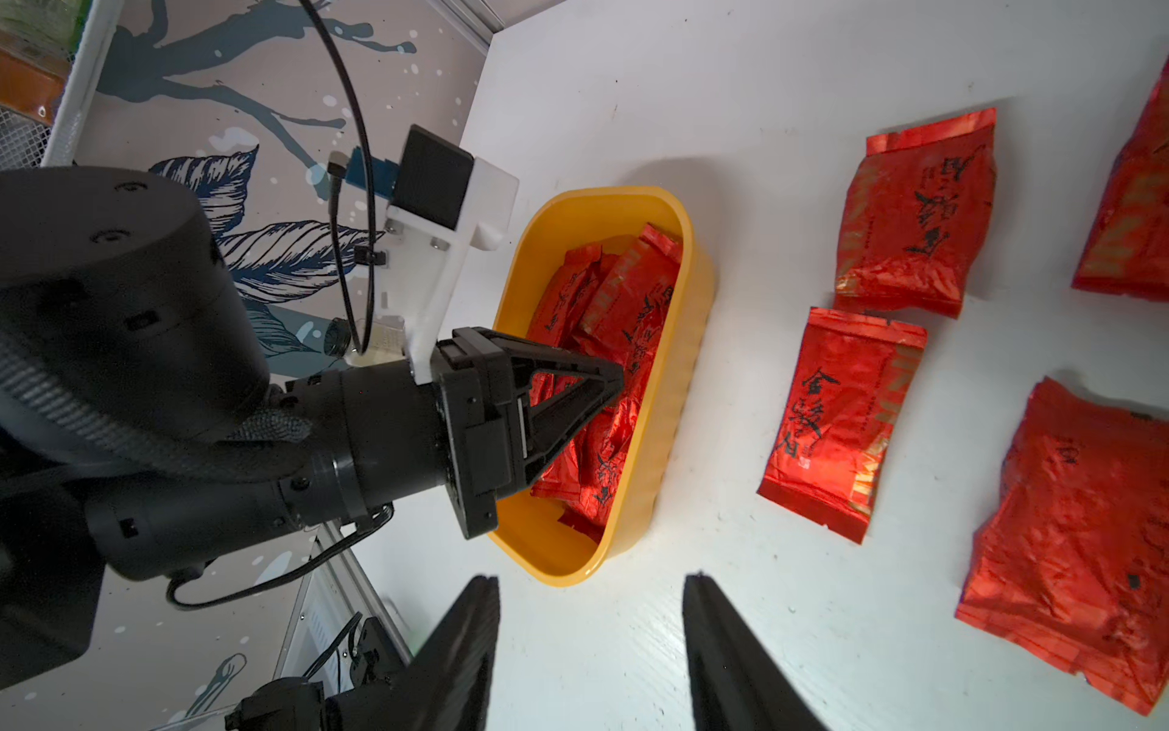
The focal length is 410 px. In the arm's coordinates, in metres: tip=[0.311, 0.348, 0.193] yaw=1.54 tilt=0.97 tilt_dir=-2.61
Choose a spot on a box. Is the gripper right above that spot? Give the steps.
Box: pixel (686, 379)
Going straight down, the gripper lands at: (789, 542)
Offset right in the picture ≈ -0.048 m
Offset up in the picture ≈ 0.094 m
Picture right, in the arm's axes = (cos(yaw), sin(yaw)) = (cos(1.54), sin(1.54)) = (0.031, 1.000)
Picture up, in the arm's axes = (-sin(yaw), cos(yaw)) = (-1.000, 0.031)
Move = offset right · picture right + offset up · picture up = -0.048 · (0.031, 1.000) + 0.094 · (-1.000, 0.031) = (-0.095, -0.045) m
Goal = tip + move = (0.311, 0.348) + (-0.095, -0.045) = (0.216, 0.303) m
Distance to move = √((-0.095)² + (-0.045)²) = 0.105 m
Lined up (within 0.02 m)? 0.105 ≥ 0.02, so no
